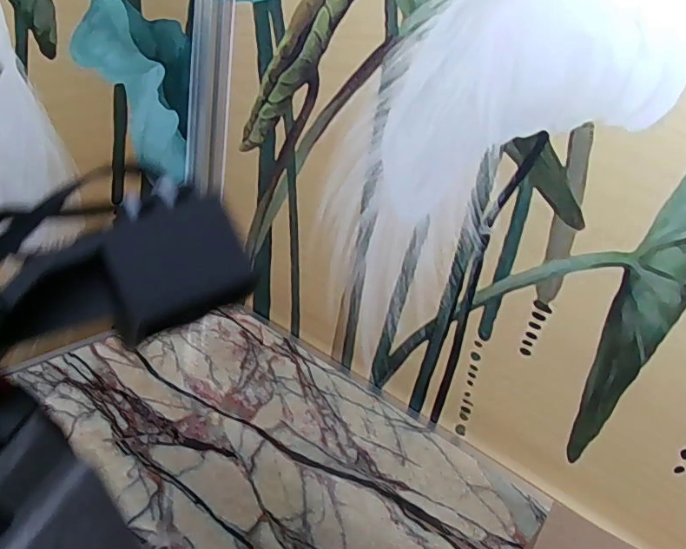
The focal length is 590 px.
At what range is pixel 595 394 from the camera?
0.476 meters

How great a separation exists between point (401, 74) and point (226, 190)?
0.965 ft

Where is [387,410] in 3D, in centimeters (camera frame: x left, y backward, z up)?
(-4.7, -58.0, -13.5)

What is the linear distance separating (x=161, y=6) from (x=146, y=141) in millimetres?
166

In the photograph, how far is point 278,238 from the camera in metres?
0.685

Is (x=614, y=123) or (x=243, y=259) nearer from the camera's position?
(x=243, y=259)

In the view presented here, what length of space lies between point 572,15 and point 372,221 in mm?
296

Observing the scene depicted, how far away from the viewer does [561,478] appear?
1.676 feet

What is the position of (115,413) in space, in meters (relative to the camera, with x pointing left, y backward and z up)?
(0.209, -0.500, -0.128)

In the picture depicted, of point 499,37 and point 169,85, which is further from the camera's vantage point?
point 169,85

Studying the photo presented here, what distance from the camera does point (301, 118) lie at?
0.615 m

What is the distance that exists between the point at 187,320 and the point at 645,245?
392 millimetres

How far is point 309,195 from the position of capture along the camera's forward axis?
637mm

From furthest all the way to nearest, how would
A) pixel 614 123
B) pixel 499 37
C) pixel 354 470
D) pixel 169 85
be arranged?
pixel 169 85, pixel 354 470, pixel 499 37, pixel 614 123

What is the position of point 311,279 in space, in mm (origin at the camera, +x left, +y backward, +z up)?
(36, -666, -5)

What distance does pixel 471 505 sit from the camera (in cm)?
47.7

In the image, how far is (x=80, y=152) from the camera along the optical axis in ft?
1.912

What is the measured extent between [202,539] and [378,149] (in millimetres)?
388

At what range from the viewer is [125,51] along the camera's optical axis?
579mm

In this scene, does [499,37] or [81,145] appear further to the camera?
[81,145]

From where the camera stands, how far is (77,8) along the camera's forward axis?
0.512 m

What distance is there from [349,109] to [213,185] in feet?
0.761

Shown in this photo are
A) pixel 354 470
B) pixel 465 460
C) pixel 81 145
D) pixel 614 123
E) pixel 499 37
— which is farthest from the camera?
pixel 81 145
